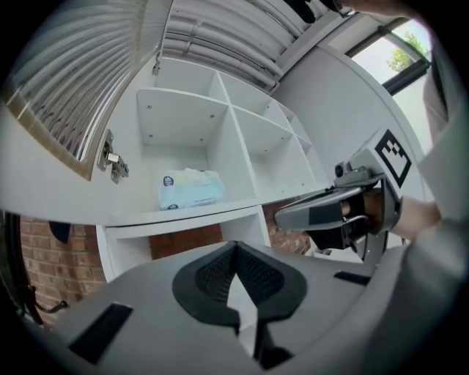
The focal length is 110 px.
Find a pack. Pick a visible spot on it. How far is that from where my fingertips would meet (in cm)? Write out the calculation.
Where the fingertips would meet: pixel (242, 238), depth ≈ 11.0 cm
Pack: pixel (189, 189), depth ≈ 19.7 cm
Ahead = object depth - fingertip depth = 19.7 - 11.0 = 8.7 cm
Right of the fingertips ≈ -9.2 cm
Down from the fingertips ≈ -5.0 cm
Total distance = √(ahead² + right² + down²) = √(8.7² + (-9.2)² + (-5.0)²) = 13.6 cm
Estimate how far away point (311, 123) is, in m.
0.907
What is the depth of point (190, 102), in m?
0.264
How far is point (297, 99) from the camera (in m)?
0.970
